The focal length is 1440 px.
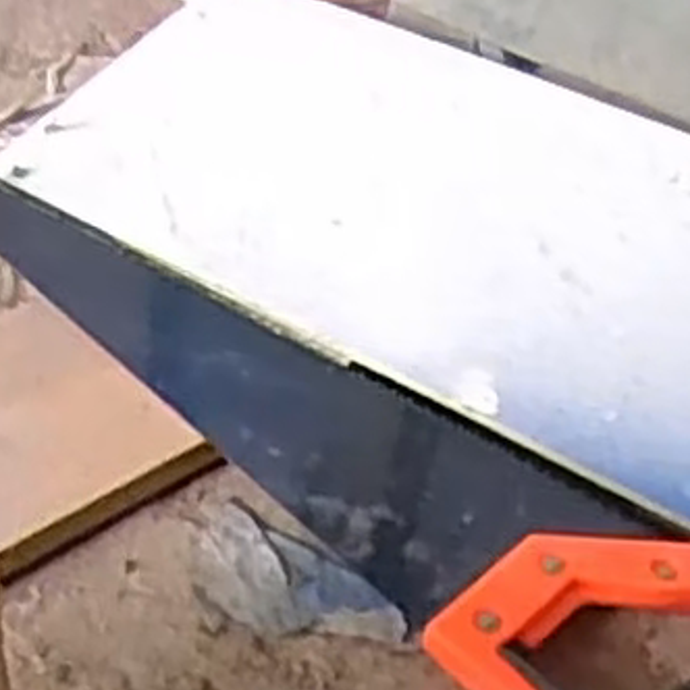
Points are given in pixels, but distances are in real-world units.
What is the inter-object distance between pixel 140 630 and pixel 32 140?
0.265 metres

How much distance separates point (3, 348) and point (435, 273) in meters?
0.196

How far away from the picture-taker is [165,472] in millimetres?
581

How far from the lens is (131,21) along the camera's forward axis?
82.1cm

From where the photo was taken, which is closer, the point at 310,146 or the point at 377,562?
the point at 377,562

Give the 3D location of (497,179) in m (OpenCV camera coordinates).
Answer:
(0.073, -0.080, 0.696)

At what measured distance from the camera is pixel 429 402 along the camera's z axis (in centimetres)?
61.8

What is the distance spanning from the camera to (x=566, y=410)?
0.613m

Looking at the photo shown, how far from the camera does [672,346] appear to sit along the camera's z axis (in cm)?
64.2

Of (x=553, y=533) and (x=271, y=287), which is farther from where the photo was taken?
(x=271, y=287)

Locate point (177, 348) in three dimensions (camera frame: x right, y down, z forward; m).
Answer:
(-0.072, 0.001, 0.616)

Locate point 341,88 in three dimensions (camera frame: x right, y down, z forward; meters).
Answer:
(-0.002, -0.134, 0.750)

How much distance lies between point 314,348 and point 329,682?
151 mm

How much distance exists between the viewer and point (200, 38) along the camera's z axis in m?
0.773

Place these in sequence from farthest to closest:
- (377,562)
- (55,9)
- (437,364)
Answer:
(55,9) → (437,364) → (377,562)

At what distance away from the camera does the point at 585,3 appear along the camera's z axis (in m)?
0.793

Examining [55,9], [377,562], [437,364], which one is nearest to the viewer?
[377,562]

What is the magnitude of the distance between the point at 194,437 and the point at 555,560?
0.150 m

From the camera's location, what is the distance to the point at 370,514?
572 millimetres

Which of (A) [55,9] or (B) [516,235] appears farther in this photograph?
(A) [55,9]

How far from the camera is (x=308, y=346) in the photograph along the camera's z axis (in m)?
0.630

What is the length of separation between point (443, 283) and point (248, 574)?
0.545ft
